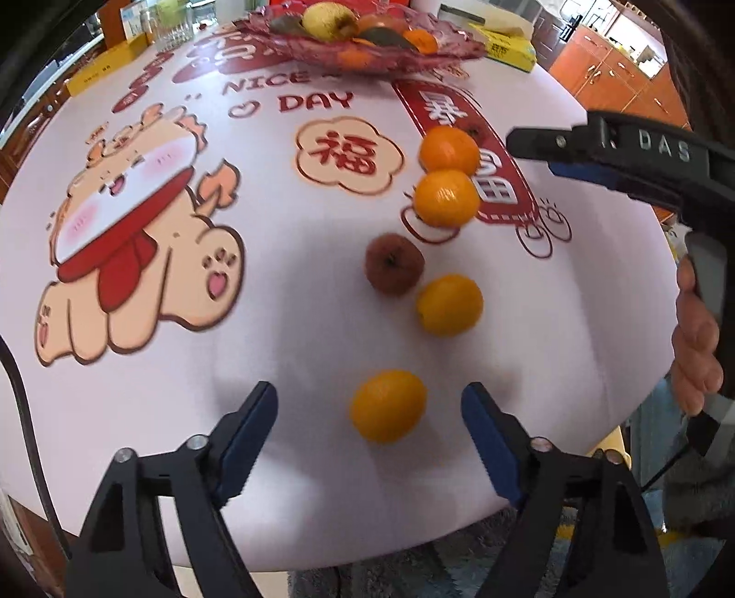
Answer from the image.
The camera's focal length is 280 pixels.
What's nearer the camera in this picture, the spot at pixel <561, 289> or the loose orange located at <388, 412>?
the loose orange located at <388, 412>
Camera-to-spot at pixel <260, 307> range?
0.143 m
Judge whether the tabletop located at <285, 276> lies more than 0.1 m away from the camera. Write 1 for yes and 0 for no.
1
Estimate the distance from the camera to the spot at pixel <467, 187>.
0.146 m
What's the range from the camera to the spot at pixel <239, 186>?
0.162 m
